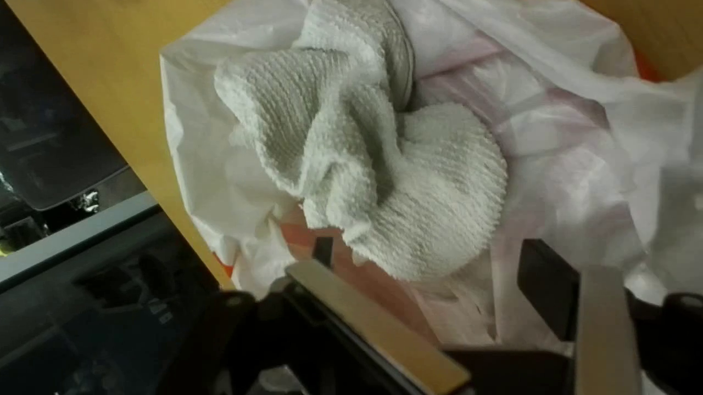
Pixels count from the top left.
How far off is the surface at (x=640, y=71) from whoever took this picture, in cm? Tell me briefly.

Along the camera's viewing axis, the surface at (x=640, y=71) is 19.3cm out.

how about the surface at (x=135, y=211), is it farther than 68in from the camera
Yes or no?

yes

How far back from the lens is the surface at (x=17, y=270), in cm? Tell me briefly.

Seen from the camera, the surface at (x=17, y=270) lies at a depth of 211.0cm.

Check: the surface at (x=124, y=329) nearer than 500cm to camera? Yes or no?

yes

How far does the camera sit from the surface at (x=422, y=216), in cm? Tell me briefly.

Relative to the camera, the surface at (x=422, y=216) sits at a depth of 20.9cm.

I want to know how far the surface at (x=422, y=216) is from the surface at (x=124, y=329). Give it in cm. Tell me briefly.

The surface at (x=124, y=329) lies at a distance from the surface at (x=422, y=216) of about 362.0cm.

